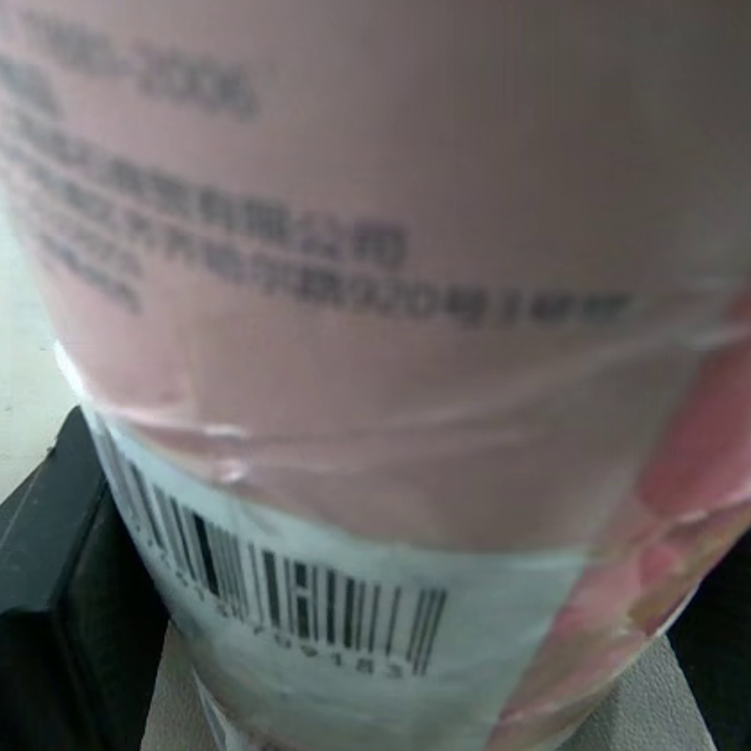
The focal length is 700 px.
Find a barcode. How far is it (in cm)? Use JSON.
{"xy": [367, 624], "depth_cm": 5.3}
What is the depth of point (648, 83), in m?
0.036
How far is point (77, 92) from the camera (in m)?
0.041
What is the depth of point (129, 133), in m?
0.041
